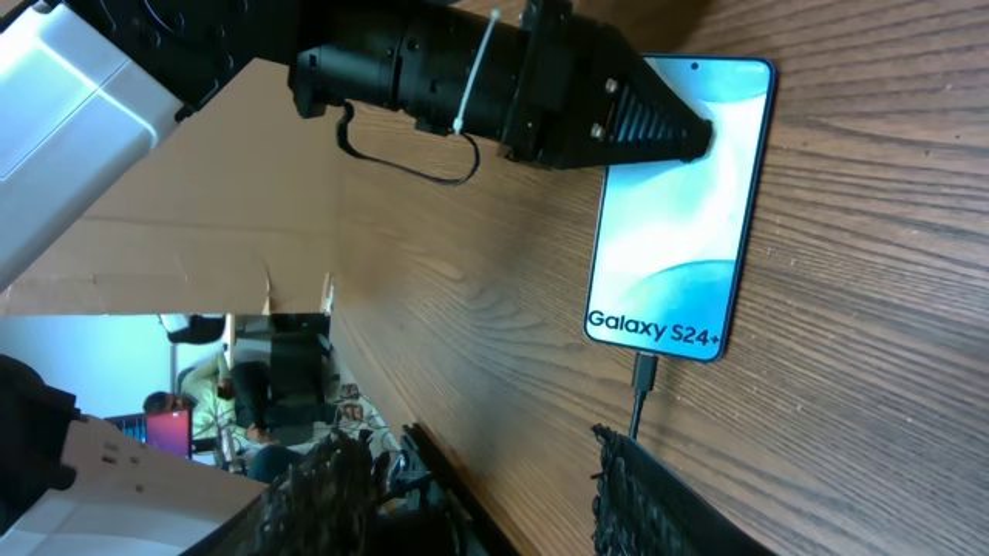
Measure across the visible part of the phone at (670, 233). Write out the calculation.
Physical size ≈ 16.4 cm
Opposite edges: (648, 352), (704, 57)
Apparent size = sqrt((704 - 648)^2 + (352 - 57)^2) = 300 px
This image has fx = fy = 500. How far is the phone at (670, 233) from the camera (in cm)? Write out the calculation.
Depth = focal length * physical size / apparent size = 500 * 16.4 / 300 = 27.3 cm
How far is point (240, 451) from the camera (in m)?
2.619
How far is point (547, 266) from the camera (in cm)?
39.5
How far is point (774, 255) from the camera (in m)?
0.249
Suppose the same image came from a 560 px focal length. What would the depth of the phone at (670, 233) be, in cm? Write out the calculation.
Depth = focal length * physical size / apparent size = 560 * 16.4 / 300 = 30.6 cm
